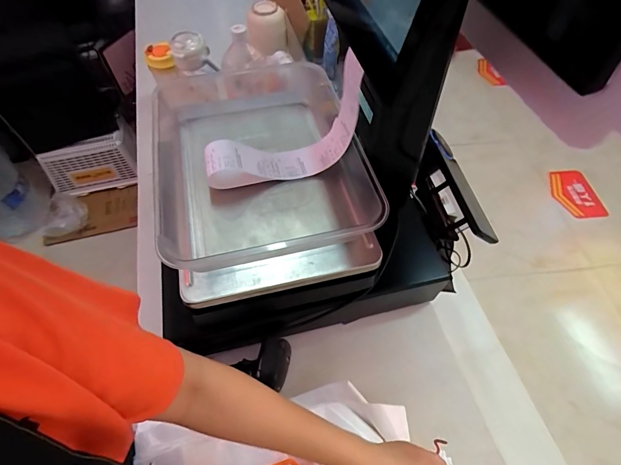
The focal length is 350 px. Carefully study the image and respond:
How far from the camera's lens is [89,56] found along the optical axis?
147.2 cm

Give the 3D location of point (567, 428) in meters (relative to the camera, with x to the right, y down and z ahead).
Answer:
(0.792, 0.605, 1.084)

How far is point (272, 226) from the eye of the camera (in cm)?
47.0

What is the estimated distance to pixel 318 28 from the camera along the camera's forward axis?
2.718ft

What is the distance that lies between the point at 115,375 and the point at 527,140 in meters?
1.888

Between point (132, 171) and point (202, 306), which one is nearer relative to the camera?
point (202, 306)

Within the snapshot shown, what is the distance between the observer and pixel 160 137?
1.912 ft

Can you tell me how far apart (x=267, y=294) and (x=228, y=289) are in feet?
0.158

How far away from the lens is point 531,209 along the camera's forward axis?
1520 millimetres

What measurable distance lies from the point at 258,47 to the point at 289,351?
72.7 centimetres

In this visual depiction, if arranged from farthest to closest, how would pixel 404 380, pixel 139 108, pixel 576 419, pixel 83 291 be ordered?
pixel 576 419
pixel 139 108
pixel 404 380
pixel 83 291

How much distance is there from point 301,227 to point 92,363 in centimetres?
29.2

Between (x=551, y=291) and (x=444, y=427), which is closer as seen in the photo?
(x=444, y=427)

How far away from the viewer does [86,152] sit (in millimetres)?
1511

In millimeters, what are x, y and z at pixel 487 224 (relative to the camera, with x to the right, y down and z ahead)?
(275, -12, 545)

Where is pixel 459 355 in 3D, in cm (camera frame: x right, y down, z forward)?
(30.2, 24.8, 71.1)

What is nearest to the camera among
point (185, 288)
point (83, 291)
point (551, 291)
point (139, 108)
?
point (83, 291)

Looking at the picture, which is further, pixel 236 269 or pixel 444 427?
pixel 444 427

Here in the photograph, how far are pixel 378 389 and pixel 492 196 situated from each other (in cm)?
123.3

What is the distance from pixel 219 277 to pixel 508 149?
65.32 inches

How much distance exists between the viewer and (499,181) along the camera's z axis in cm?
154.5

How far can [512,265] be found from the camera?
54.67 inches

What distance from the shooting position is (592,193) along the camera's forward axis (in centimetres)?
153.3
